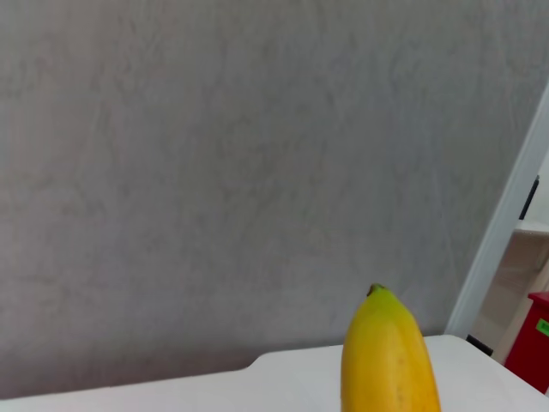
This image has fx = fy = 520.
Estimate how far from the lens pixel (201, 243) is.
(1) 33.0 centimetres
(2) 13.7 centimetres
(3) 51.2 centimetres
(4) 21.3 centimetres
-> 3
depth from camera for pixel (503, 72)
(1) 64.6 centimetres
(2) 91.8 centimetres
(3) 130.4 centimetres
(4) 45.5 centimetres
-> 1
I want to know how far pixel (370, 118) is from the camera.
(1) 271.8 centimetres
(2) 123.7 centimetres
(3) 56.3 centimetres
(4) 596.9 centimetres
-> 3
